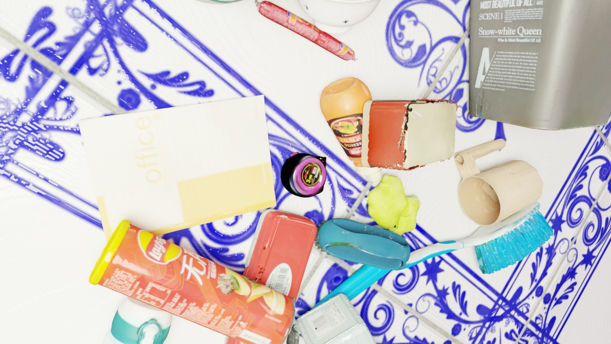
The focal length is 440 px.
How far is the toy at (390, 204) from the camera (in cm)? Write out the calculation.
Opposite edges: (374, 187), (413, 229)
Real span across the view ≈ 8.5 cm
Span in pixels = √((413 − 374)² + (229 − 187)²) = 57 px
Depth = focal length × real span / span in pixels = 440 × 8.5 / 57 = 65.6 cm
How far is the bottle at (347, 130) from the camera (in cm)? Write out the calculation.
Opposite edges: (354, 77), (367, 180)
Real span across the view ≈ 13.9 cm
Span in pixels = √((367 − 354)² + (180 − 77)²) = 104 px
Depth = focal length × real span / span in pixels = 440 × 13.9 / 104 = 58.8 cm
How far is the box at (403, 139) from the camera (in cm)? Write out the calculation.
Opposite edges: (362, 134), (455, 134)
Real span across the view ≈ 12.2 cm
Span in pixels = 455 − 362 = 93 px
Depth = focal length × real span / span in pixels = 440 × 12.2 / 93 = 57.7 cm
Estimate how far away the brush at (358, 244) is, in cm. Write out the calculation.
Opposite edges: (318, 232), (409, 255)
Real span across the view ≈ 13.0 cm
Span in pixels = √((409 − 318)² + (255 − 232)²) = 94 px
Depth = focal length × real span / span in pixels = 440 × 13.0 / 94 = 60.9 cm
